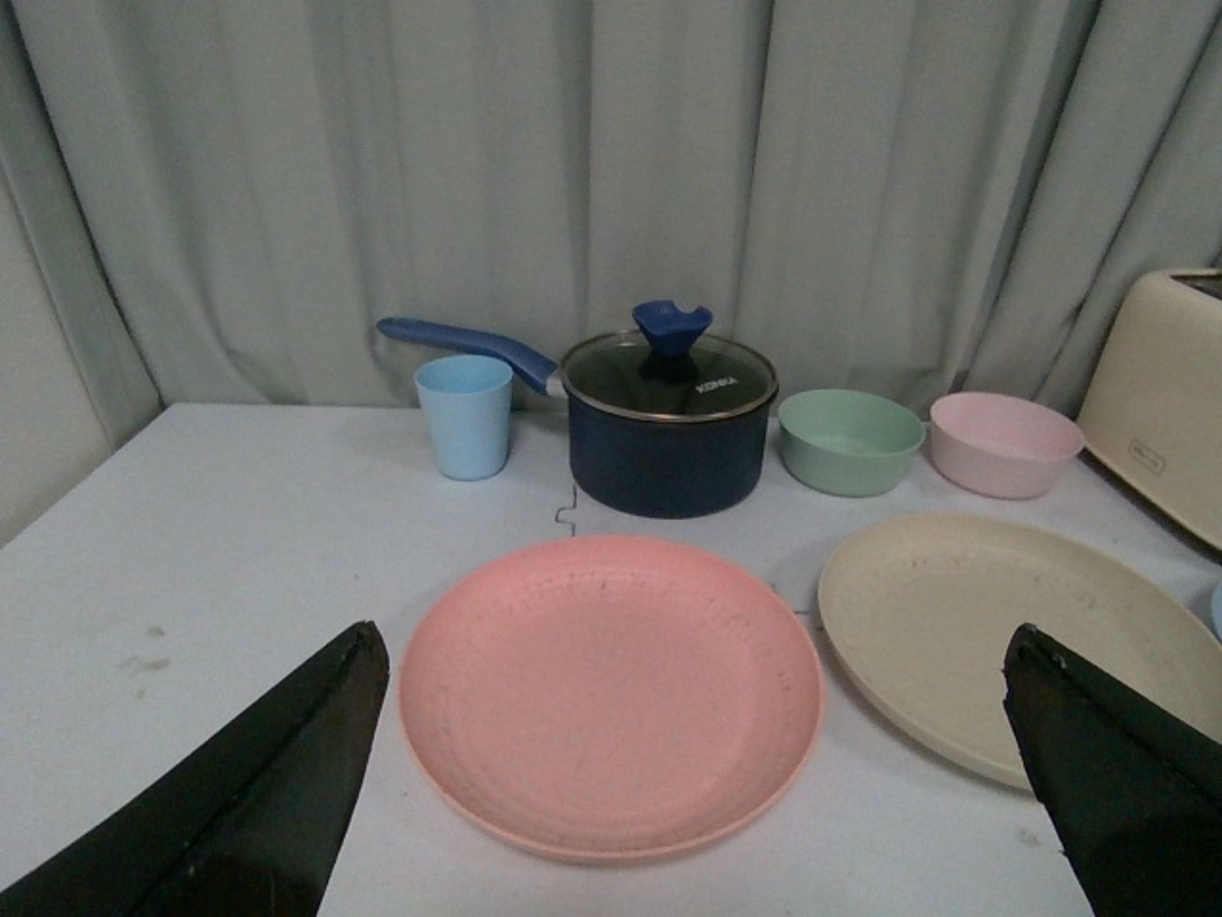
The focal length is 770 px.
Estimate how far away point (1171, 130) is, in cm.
57.0
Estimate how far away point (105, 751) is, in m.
0.39
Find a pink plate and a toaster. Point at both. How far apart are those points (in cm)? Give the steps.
Pink plate: at (613, 692), depth ≈ 42.9 cm
Toaster: at (1152, 409), depth ≈ 59.5 cm
Offset in the image plane ≈ 45.9 cm
Depth offset = 59.5 - 42.9 = 16.6 cm
Total distance = sqrt(offset in the image plane^2 + depth offset^2) = sqrt(45.9^2 + 16.6^2) = 48.8 cm
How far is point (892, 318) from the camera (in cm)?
66.7
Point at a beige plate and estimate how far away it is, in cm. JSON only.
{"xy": [927, 593], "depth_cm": 50.3}
